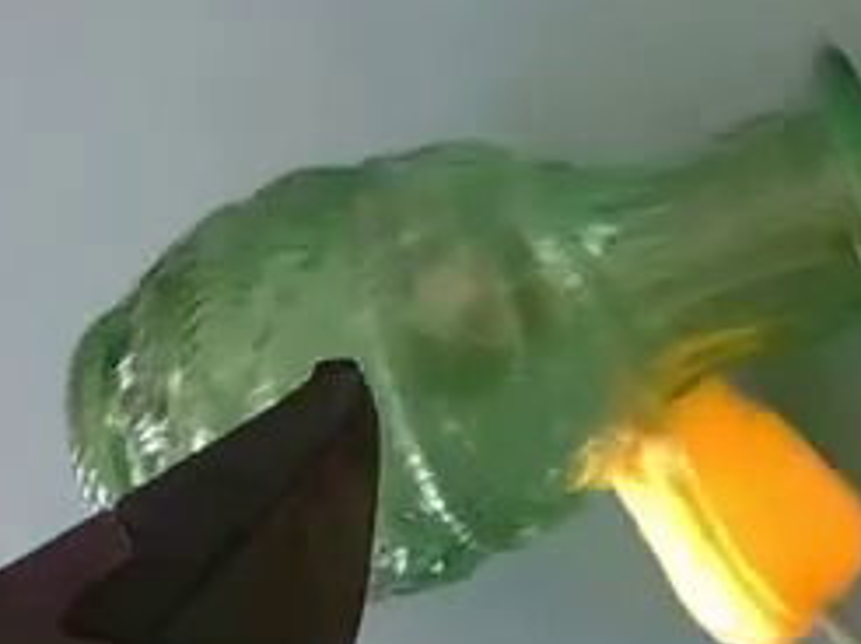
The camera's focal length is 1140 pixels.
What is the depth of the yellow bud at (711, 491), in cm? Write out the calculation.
Physical size: about 4.1 cm
Edges: (647, 427), (828, 608)
Size in pixels = sqrt((828 - 647)^2 + (608 - 427)^2) = 256 px
Distance from the camera = focal length * physical size / size in pixels = 1140 * 4.1 / 256 = 18.3 cm
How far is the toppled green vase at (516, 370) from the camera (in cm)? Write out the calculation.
Physical size: about 5.9 cm
Edges: (402, 152), (581, 493)
Size in pixels = sqrt((581 - 402)^2 + (493 - 152)^2) = 385 px
Distance from the camera = focal length * physical size / size in pixels = 1140 * 5.9 / 385 = 17.5 cm
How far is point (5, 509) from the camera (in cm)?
26.2
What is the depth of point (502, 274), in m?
0.164
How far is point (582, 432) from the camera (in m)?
0.166
